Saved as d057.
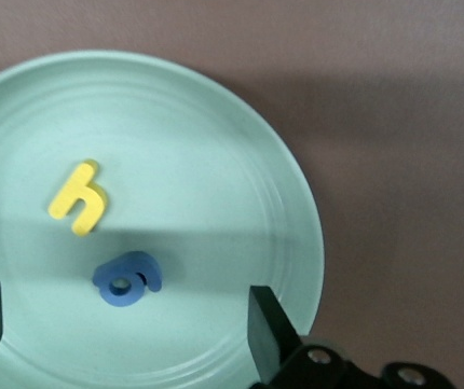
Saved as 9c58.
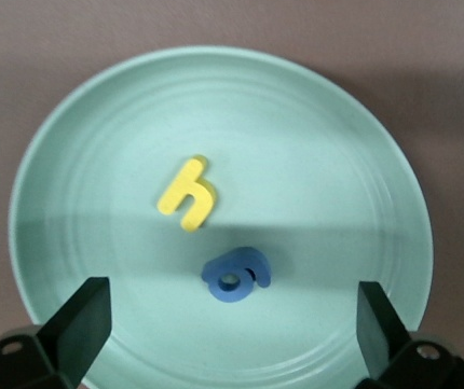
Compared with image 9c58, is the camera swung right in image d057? Yes.
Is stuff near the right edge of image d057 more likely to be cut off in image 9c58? Yes.
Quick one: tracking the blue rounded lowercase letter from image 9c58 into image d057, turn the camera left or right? Left.
